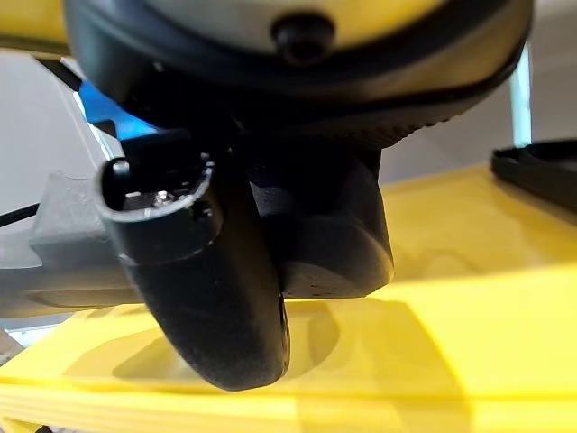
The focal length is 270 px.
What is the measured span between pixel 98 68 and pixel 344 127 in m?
0.050

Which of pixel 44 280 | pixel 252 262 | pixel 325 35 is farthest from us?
pixel 44 280

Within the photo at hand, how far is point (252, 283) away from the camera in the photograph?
0.073 meters

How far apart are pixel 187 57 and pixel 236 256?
42mm

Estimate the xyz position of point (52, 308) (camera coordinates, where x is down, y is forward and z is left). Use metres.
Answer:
(0.037, 0.121, 0.106)

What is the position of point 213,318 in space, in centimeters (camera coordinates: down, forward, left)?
(2.4, 7.1, 2.0)

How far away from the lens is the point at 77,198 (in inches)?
3.50

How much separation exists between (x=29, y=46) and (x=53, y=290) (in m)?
0.084

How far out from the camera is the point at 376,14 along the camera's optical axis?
0.044m

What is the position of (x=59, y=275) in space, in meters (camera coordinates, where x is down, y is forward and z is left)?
(0.018, 0.097, 0.081)

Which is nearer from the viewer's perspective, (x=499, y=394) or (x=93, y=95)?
(x=93, y=95)

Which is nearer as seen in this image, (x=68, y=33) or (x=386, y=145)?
(x=68, y=33)

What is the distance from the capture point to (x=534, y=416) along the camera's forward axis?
0.349 ft

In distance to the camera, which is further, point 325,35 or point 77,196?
point 77,196

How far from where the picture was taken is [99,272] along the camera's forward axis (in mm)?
92

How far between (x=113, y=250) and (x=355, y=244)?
0.246 feet

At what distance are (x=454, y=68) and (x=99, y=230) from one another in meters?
0.100

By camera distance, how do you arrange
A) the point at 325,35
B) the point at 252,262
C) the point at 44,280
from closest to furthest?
1. the point at 325,35
2. the point at 252,262
3. the point at 44,280

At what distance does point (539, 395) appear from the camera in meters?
0.112

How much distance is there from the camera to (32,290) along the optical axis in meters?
0.107

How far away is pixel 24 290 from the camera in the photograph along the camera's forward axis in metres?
0.107

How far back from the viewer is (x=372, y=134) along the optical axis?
68 millimetres

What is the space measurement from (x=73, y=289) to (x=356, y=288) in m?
0.104
